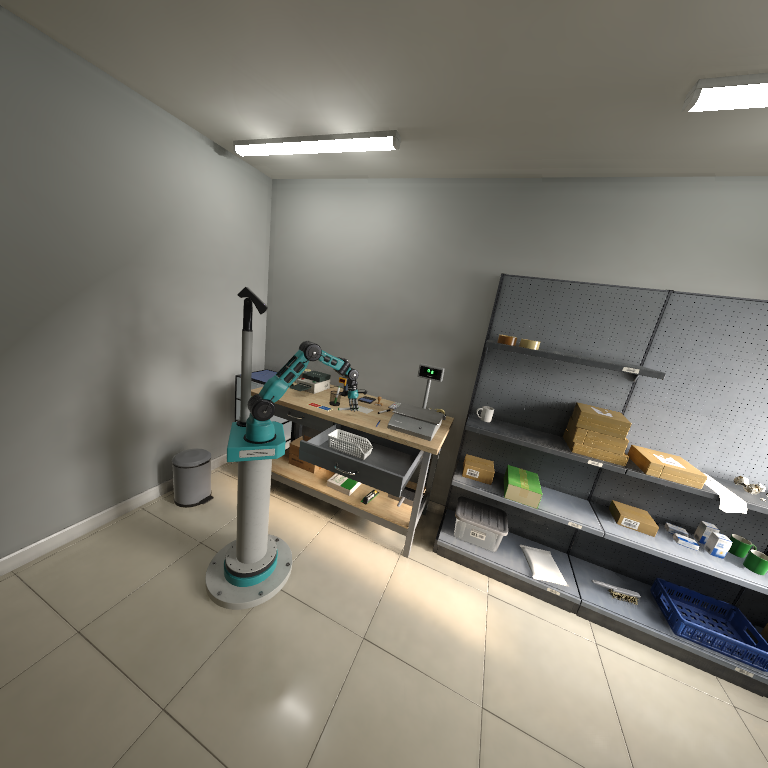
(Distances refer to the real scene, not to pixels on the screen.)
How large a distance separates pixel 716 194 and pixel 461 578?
2.683 metres

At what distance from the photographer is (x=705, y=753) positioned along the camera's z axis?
1260 mm

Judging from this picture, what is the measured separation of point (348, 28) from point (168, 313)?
1855mm

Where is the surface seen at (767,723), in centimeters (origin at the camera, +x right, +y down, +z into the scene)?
(188.0, 166.5, 140.0)

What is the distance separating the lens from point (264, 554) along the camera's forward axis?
170.7cm

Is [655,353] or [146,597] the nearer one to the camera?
[146,597]

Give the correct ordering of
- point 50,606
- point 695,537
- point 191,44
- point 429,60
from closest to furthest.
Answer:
point 429,60, point 191,44, point 50,606, point 695,537

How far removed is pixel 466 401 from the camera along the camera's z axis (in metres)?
2.245

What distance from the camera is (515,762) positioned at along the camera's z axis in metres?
1.148

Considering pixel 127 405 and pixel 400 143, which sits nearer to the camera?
pixel 400 143

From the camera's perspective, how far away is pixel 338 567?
1.866 m

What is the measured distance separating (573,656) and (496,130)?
280.6 cm

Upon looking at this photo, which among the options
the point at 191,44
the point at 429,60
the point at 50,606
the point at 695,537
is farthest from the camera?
the point at 695,537

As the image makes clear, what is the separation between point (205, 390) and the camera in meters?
2.393

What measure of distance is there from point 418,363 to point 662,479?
161.3cm

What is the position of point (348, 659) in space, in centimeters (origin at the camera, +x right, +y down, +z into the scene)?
(-17.4, 134.7, 139.6)

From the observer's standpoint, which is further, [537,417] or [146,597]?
[537,417]

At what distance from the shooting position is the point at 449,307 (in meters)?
2.160

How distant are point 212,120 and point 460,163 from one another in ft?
5.058

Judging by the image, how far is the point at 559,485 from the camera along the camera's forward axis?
6.681 ft

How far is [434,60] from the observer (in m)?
1.093

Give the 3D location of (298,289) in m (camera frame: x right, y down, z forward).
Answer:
(-0.786, -0.869, 2.626)

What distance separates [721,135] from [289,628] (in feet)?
10.077
